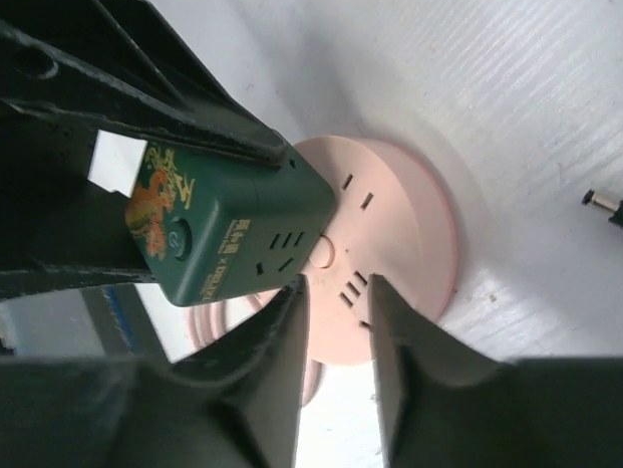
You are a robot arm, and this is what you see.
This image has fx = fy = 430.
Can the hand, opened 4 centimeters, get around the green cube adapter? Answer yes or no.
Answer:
No.
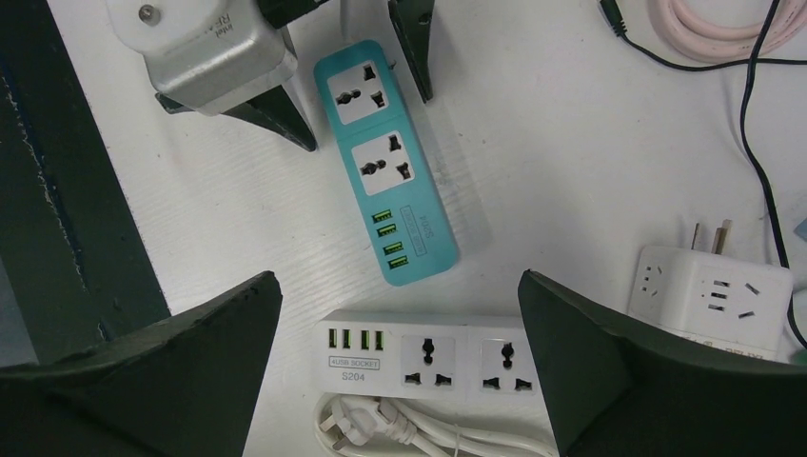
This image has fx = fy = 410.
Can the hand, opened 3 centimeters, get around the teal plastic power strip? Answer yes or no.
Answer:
No.
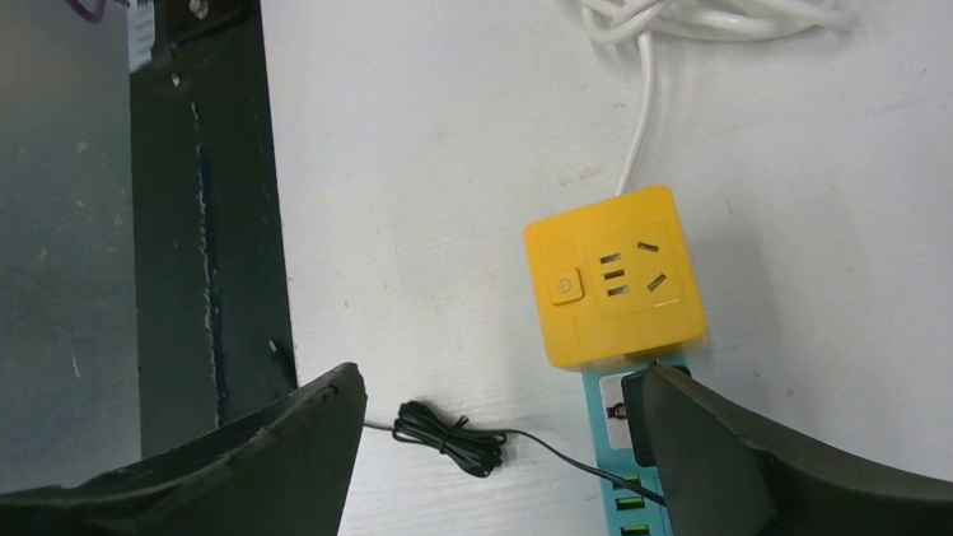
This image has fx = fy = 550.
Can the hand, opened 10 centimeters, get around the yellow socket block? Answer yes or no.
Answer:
Yes.
